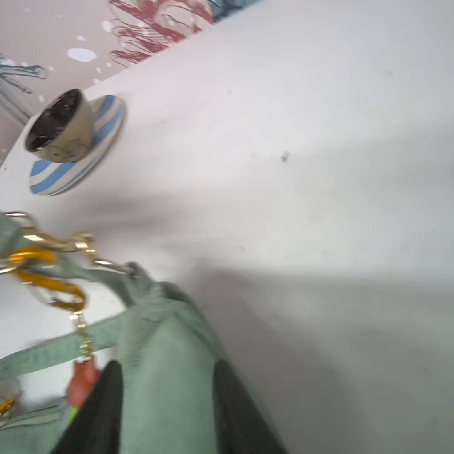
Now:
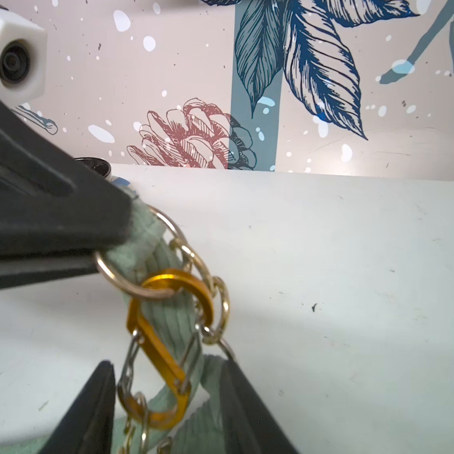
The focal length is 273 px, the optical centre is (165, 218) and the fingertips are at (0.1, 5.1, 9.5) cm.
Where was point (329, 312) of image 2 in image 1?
[302, 155]
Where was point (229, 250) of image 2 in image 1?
[206, 130]
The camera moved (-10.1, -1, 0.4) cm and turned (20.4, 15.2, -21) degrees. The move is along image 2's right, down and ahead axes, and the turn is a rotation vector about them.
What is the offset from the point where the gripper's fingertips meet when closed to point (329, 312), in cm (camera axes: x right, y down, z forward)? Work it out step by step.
Match in image 1: (302, 155)
Lens distortion: small
Without the rotation = (302, 155) rotated by (-20.4, -15.2, 21) degrees = (217, 290)
Shift in x = 217 - 329 = -112 px
Pixels from centre = 217 - 165 = 52 px
Depth = (focal length * move right - pixels from centre * move ahead) / shift = (273 * (-10.1) - 52 * 0.4) / (-112) = (-2757.3 - 20.8) / (-112) = -2778.1 / (-112) = 24.8 cm
Right of the camera ~ 14.9 cm
Down from the camera ~ 7.9 cm
Offset = (right, down, depth) - fingertips = (14.9, 7.9, 24.8) - (0.1, 5.1, 9.5) = (14.8, 2.8, 15.3) cm
Between the fingers? no
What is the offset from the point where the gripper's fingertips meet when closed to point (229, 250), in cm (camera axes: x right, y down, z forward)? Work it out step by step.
Match in image 1: (206, 130)
Lens distortion: small
Without the rotation = (206, 130) rotated by (-20.4, -15.2, 21) degrees = (144, 235)
Shift in x = 144 - 229 = -85 px
Pixels from centre = 144 - 165 = -21 px
Depth = (focal length * move right - pixels from centre * move ahead) / shift = (273 * (-10.1) - (-21) * 0.4) / (-85) = (-2757.3 - (-8.4)) / (-85) = -2748.9 / (-85) = 32.3 cm
Right of the camera ~ 7.6 cm
Down from the camera ~ 3.5 cm
Offset = (right, down, depth) - fingertips = (7.6, 3.5, 32.3) - (0.1, 5.1, 9.5) = (7.5, -1.6, 22.8) cm
Between the fingers? no
